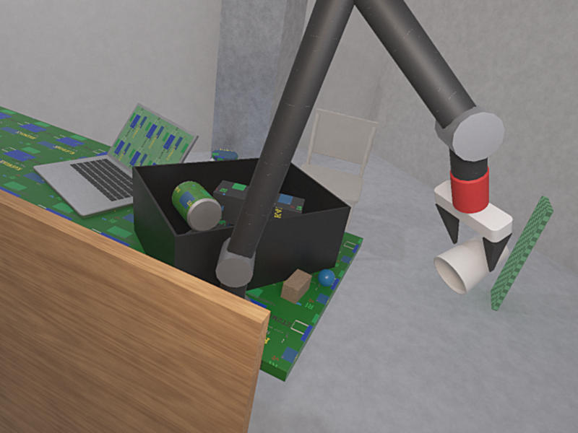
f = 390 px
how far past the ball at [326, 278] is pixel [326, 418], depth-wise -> Roughly 73.3 cm farther from the camera.
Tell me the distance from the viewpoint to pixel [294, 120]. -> Around 55.0 cm.
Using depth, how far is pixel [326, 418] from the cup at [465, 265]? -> Approximately 121.0 cm.
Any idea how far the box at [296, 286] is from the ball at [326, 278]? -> Best guess: 8.5 cm.
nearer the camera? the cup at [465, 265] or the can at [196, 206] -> The nearer one is the cup.
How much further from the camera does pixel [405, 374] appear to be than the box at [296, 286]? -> 105.5 cm more distance.
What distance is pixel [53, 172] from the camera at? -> It's about 112.2 cm away.
